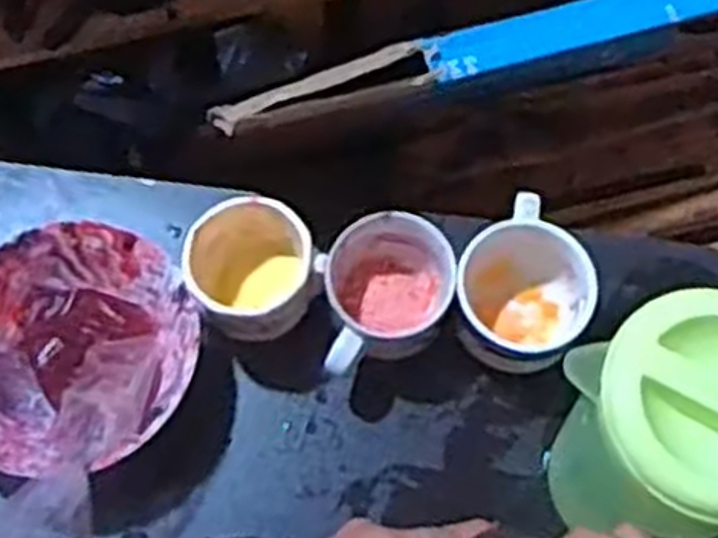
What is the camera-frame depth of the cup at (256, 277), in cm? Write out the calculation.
Opposite edges: (248, 195), (248, 342)
True size across the view ≈ 9.2 cm
Size in pixels = 342 - 195 = 147 px
Focal length ≈ 1100 px
Distance from the camera = focal length × true size / size in pixels = 1100 × 9.2 / 147 = 68.8 cm
